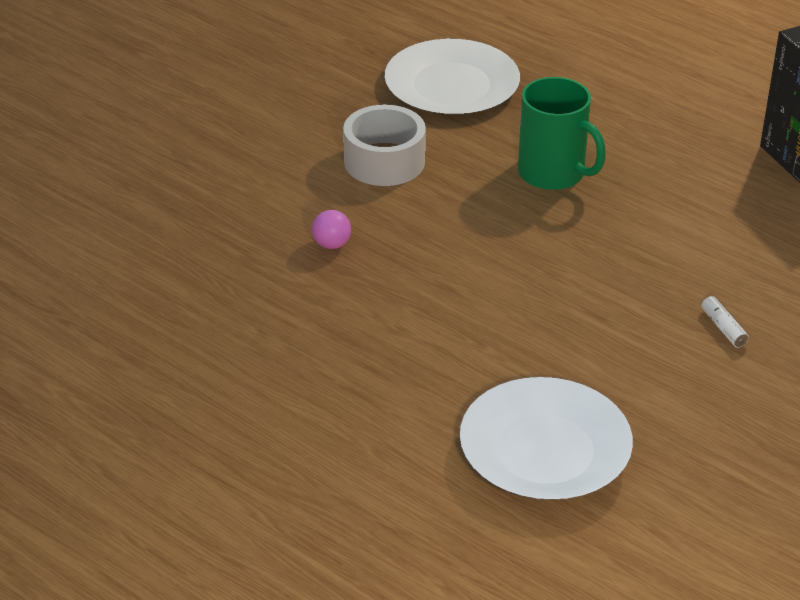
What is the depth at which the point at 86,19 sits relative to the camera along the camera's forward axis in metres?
2.332

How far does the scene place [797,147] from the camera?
2.051 meters

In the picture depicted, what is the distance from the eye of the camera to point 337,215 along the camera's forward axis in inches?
76.77

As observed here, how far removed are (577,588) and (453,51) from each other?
0.872 m

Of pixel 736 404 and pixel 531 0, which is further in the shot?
pixel 531 0

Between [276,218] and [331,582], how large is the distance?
1.761 feet

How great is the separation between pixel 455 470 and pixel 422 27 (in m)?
0.795

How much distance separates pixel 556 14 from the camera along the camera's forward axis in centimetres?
234.6

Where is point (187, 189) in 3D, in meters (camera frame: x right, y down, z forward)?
(-0.243, -0.127, 2.054)

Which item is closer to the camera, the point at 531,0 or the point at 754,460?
the point at 754,460

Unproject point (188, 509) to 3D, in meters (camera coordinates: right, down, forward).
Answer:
(-0.198, 0.196, 1.676)

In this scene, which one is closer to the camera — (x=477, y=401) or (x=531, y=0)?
(x=477, y=401)

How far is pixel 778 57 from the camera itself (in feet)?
6.676

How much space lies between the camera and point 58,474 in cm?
171.0

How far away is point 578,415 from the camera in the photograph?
176.3 cm

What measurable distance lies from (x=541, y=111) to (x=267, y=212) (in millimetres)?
327

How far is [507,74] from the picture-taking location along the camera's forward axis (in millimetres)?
2215
